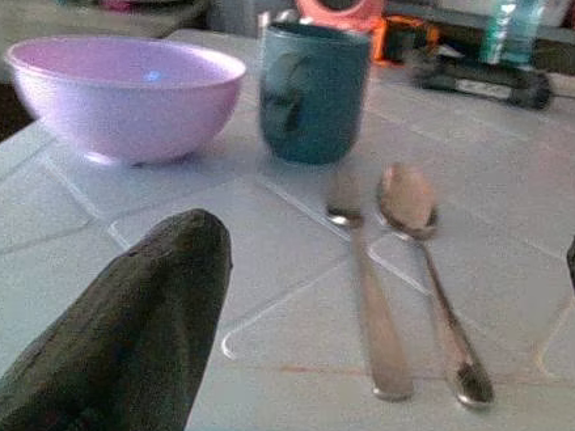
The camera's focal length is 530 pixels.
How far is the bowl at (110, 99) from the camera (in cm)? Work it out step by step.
Actual size ≈ 12.3 cm
Edge pixels: (20, 97), (234, 103)
Size in the image = √((234 − 20)² + (103 − 97)²) = 214 px
Depth = focal length × actual size / size in the image = 530 × 12.3 / 214 = 30.5 cm
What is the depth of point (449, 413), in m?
0.205
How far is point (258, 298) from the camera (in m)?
0.245
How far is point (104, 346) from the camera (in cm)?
6.1
